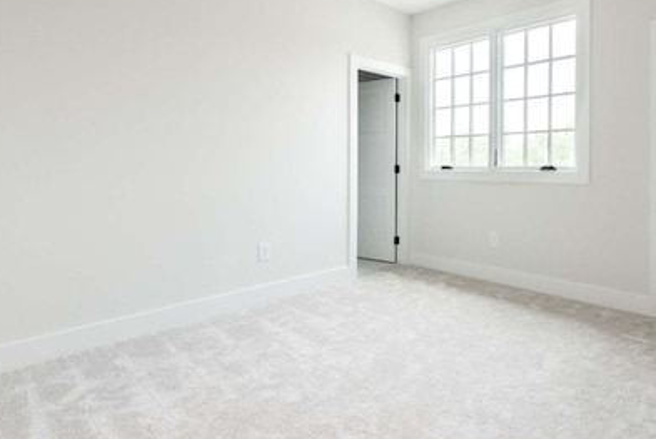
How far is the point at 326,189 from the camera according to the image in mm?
4279

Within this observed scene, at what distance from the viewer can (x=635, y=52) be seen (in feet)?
9.91

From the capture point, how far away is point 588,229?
347 cm

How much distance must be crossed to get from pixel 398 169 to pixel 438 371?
2.97 m

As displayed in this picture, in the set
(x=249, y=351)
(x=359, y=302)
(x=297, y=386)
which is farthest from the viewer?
(x=359, y=302)

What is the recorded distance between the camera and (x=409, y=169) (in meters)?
5.01

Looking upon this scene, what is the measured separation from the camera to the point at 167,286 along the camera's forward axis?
3439 millimetres

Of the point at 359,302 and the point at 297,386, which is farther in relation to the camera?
the point at 359,302

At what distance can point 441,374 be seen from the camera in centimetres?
246

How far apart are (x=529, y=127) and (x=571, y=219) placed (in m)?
0.92

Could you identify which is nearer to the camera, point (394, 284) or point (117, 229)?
point (117, 229)

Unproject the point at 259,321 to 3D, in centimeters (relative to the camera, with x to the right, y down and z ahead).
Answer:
(-45, 71, 349)

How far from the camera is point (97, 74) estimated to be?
300 centimetres

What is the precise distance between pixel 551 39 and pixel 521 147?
1.00 meters

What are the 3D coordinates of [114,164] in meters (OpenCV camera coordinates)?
(-1.32, -0.37, 3.13)

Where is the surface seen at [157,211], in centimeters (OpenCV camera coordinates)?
(-112, -8, 335)

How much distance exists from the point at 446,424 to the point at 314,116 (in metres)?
2.86

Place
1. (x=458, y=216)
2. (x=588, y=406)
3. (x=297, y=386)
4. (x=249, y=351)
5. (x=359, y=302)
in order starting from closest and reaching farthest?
1. (x=588, y=406)
2. (x=297, y=386)
3. (x=249, y=351)
4. (x=359, y=302)
5. (x=458, y=216)

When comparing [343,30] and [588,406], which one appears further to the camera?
[343,30]

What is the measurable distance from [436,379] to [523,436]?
601 mm

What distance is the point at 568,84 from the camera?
3.54 meters

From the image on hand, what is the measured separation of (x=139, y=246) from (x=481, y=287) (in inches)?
110

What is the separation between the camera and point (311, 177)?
13.6ft
